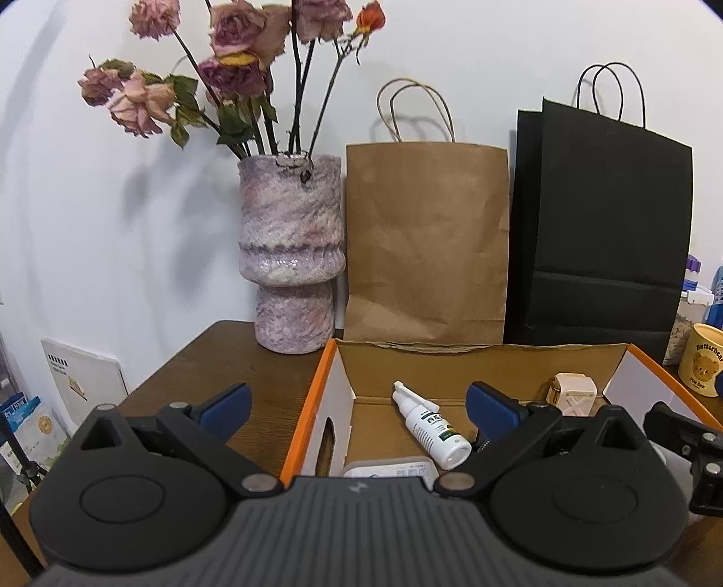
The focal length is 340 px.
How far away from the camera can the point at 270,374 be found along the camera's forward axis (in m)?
0.367

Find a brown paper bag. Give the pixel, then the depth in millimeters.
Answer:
(427, 244), 387 millimeters

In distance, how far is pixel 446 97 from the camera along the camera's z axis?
38.0 cm

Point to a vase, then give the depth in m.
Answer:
(292, 253), 0.357 m

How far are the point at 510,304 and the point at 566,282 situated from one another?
0.273 feet

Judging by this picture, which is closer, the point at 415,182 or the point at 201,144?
the point at 415,182

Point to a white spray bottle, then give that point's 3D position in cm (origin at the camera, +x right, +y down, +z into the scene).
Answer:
(429, 429), at (5.4, 9.9, 24.5)

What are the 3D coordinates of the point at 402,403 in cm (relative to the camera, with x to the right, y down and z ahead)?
(3.7, 8.9, 28.6)

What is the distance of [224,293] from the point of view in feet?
1.717

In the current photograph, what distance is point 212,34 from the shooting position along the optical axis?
0.676 feet

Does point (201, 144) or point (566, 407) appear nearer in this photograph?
point (566, 407)

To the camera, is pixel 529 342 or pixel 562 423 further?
pixel 529 342

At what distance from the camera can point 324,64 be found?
0.384 meters

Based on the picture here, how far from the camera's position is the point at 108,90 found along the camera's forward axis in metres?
0.286

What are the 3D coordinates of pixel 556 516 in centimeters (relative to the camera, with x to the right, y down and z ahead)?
(3.5, 3.8, 4.3)

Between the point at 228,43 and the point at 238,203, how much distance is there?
28.1 centimetres

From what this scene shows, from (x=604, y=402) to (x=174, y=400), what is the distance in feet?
1.533

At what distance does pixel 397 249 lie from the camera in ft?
1.309

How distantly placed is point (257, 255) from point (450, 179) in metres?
0.236

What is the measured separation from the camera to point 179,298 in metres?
0.543
